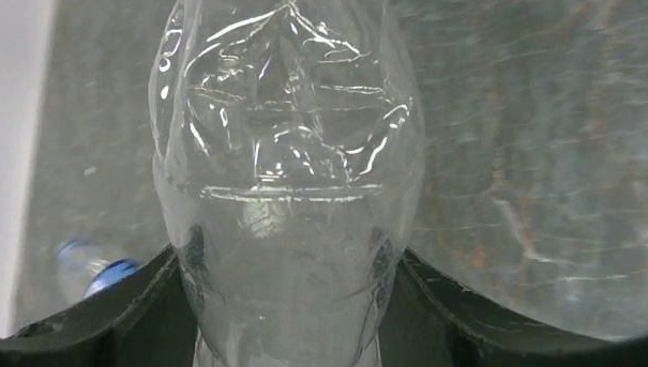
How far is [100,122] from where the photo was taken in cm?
48.1

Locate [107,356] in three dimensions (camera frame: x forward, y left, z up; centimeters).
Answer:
(6.6, 3.2, -2.6)

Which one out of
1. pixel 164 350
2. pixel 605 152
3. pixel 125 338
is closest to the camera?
pixel 125 338

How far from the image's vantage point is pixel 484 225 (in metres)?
0.252

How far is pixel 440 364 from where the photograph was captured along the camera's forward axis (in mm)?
81

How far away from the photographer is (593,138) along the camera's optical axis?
0.226 metres

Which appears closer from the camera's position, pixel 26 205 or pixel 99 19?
pixel 99 19

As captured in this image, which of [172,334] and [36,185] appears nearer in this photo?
[172,334]

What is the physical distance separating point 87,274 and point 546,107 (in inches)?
14.49

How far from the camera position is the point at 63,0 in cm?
55.0

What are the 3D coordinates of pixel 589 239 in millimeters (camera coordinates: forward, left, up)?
(225, -125, -26)

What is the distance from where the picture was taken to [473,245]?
0.255 meters

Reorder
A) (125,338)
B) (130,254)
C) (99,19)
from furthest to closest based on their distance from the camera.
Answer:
(99,19) → (130,254) → (125,338)

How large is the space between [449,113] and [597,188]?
0.272ft

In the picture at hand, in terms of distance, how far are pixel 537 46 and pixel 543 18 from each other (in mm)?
14

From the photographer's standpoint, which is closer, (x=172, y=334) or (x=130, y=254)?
(x=172, y=334)

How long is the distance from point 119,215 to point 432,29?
343mm

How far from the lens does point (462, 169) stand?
10.26 inches

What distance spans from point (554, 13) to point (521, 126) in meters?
0.059

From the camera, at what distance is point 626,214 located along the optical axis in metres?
0.217

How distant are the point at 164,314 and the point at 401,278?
5.3 centimetres

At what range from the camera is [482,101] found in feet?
0.842

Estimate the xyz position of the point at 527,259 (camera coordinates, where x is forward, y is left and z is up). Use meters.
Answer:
(0.239, -0.102, -0.038)
